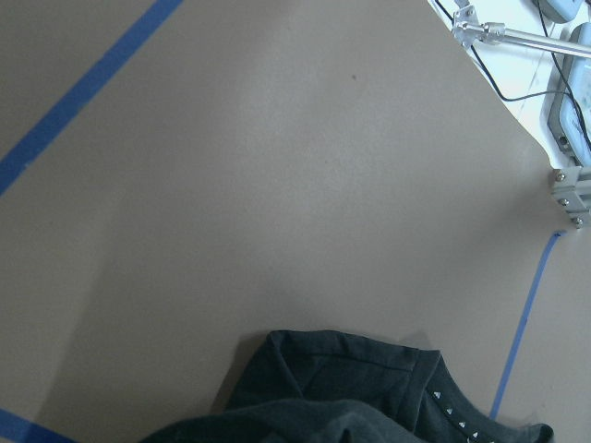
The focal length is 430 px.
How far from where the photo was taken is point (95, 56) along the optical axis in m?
0.22

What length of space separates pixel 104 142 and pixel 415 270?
9.32 inches

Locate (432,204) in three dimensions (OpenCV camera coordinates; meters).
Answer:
(0.112, -0.016, 0.352)

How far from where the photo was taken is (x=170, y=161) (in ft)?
0.79

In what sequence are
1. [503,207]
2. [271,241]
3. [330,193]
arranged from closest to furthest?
[271,241] → [330,193] → [503,207]

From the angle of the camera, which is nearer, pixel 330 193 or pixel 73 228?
pixel 73 228

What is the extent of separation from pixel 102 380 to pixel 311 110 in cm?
20.6

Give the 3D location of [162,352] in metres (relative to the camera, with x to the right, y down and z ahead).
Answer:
(-0.072, 0.069, 0.230)

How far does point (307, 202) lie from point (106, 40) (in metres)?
0.15

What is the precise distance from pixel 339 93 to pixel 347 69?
0.83 inches

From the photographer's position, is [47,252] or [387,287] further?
[387,287]

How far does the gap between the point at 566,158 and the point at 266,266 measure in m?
0.62

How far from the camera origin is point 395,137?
0.34 meters

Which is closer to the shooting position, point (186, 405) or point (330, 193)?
point (186, 405)

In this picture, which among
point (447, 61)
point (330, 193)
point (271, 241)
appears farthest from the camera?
point (447, 61)

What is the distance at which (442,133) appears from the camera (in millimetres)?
365

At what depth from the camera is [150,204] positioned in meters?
0.23

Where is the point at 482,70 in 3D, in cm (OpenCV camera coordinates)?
(25.2, -20.8, 58.0)

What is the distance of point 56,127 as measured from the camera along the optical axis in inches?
8.30

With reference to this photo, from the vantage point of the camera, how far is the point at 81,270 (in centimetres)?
21.2

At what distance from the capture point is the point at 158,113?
9.38 inches

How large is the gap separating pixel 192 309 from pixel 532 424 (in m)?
0.36

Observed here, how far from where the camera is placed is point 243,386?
24.7 cm
